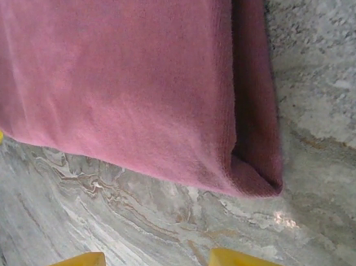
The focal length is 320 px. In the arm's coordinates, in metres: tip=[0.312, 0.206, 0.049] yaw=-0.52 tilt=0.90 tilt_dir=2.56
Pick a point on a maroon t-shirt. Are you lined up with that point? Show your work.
Maroon t-shirt: at (120, 72)
Spot straight below the gripper: (233, 219)
Gap right in the picture ≈ -0.042 m
Gap up in the picture ≈ 0.049 m
Picture right, in the arm's axes = (cos(yaw), sin(yaw)) = (cos(-0.52), sin(-0.52)) = (0.868, -0.497)
Picture up, in the arm's axes = (-sin(yaw), cos(yaw)) = (0.497, 0.868)
Move = gap right × picture right + gap up × picture up = -0.042 × (0.868, -0.497) + 0.049 × (0.497, 0.868) = (-0.012, 0.063) m
New position = tip + move = (0.312, 0.206) + (-0.012, 0.063) = (0.300, 0.269) m
Length of the move = √((-0.012)² + 0.063²) = 0.064 m
Lined up (within 0.02 m)? 0.064 ≥ 0.02, so no
